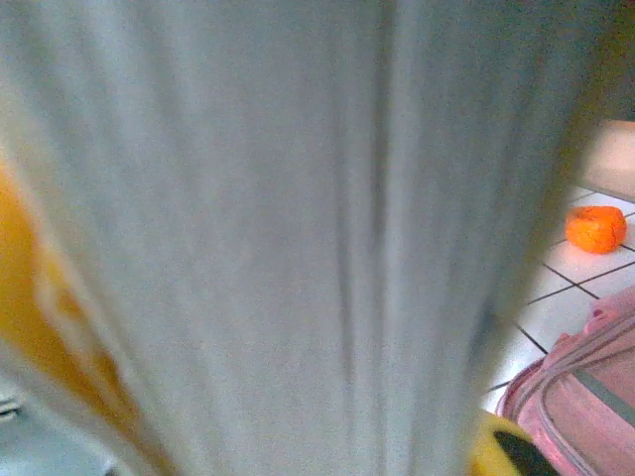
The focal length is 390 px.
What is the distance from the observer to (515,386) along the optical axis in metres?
0.364

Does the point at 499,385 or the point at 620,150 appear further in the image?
the point at 620,150

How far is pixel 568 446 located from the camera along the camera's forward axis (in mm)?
270

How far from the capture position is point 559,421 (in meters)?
0.289

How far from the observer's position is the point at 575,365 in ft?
1.092

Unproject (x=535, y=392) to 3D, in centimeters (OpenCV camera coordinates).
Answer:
(18.2, 12.5, 32.4)

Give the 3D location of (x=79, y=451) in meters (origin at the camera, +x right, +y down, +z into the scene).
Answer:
(-0.322, 0.284, 0.526)

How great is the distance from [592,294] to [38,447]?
76.1cm

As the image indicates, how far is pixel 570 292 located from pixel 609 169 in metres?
0.331

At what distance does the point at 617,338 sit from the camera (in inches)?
13.47

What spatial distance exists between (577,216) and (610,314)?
0.209m

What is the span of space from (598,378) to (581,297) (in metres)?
0.189

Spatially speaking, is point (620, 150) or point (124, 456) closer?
point (124, 456)

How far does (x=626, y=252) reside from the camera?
1.677 ft

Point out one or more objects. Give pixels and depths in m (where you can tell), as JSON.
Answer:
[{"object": "student bag", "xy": [585, 397], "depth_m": 0.299}, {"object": "blurred pages", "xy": [298, 248]}]

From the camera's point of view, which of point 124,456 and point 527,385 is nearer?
point 124,456

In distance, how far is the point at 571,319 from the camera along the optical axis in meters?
0.445

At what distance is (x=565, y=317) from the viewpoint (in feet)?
1.477
